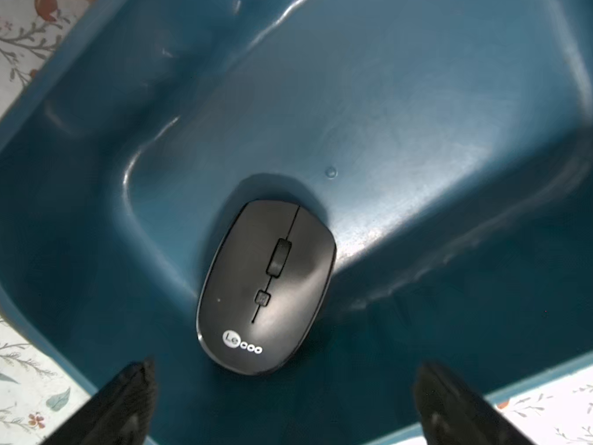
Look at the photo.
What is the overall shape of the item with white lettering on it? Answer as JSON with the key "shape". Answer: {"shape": "oval"}
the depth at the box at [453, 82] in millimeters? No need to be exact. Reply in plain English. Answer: Approximately 129 mm.
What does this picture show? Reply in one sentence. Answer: A black computer mouse lies in a dark blue plastic container on a pale printed surface, with the gripper's blurry dark fingers at the bottom edge.
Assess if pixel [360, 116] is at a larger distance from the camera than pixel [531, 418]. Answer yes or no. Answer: no
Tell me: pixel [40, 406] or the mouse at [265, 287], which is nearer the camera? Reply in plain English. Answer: The mouse at [265, 287] is closer.
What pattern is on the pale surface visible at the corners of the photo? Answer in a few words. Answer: Floral print with leafy sprigs
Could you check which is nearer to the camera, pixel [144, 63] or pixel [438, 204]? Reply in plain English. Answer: Pixel [144, 63], I think.
